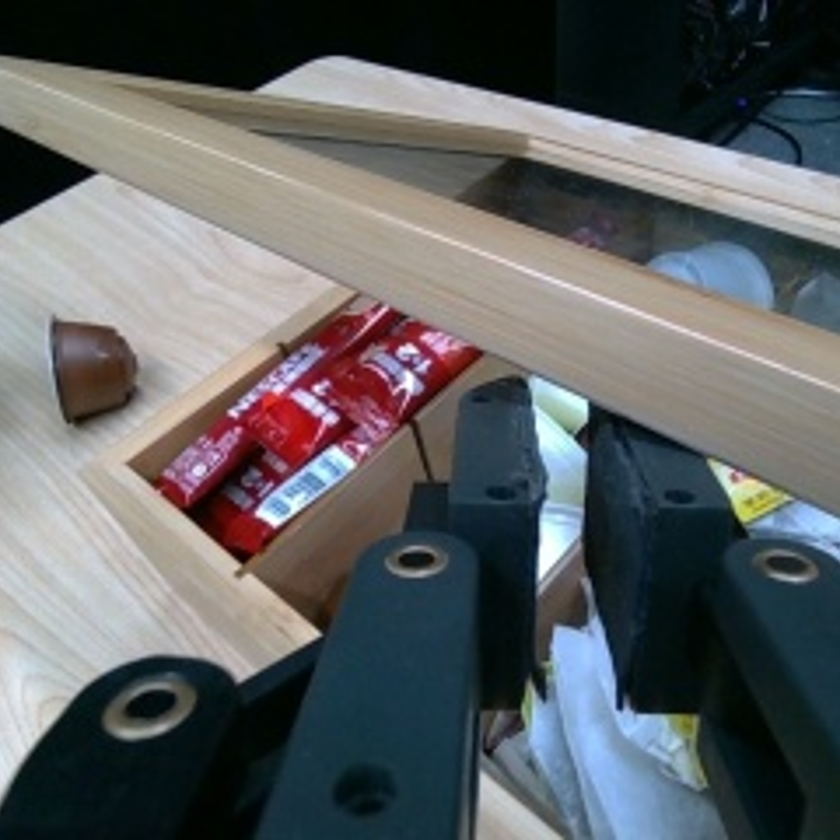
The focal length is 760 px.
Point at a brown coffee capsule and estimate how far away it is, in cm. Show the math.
Location: (92, 355)
Endpoints: (89, 322), (100, 409)
Size in the image = sqrt((100 - 89)^2 + (409 - 322)^2) = 88 px
Physical size: about 4.2 cm
Depth = focal length * physical size / size in the image = 760 * 4.2 / 88 = 36.3 cm
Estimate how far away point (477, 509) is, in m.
0.08
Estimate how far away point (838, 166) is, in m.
1.58
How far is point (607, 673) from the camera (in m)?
0.17
